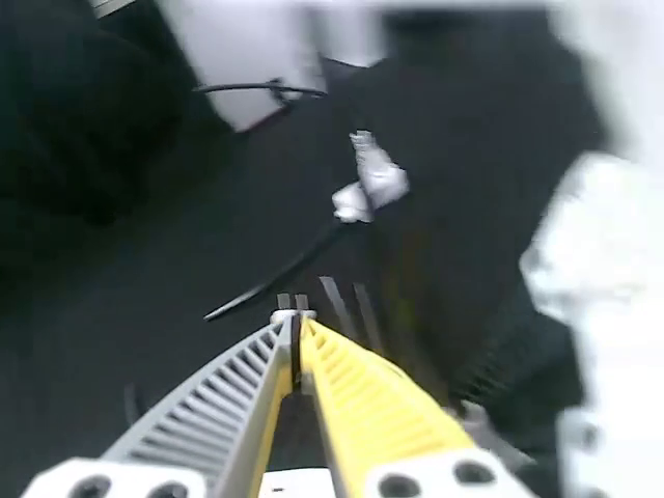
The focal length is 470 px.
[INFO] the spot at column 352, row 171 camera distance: 16.2 inches
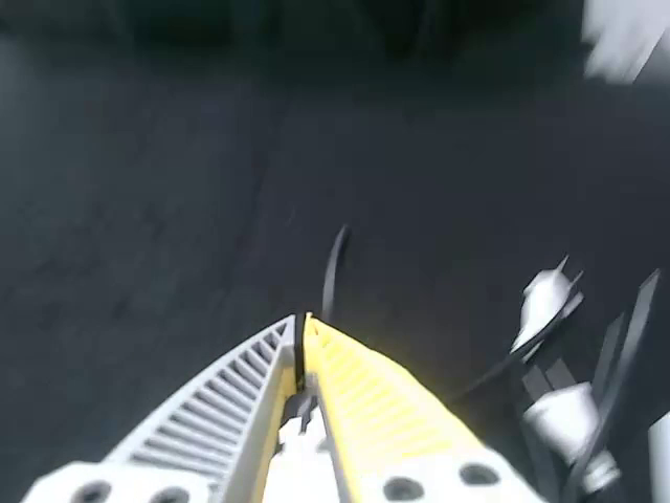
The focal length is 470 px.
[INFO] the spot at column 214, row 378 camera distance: 3.8 inches
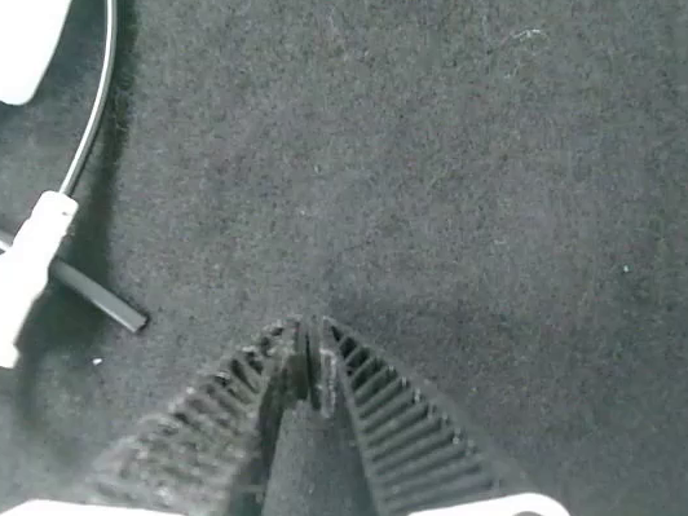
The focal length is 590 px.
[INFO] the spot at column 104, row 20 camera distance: 5.6 inches
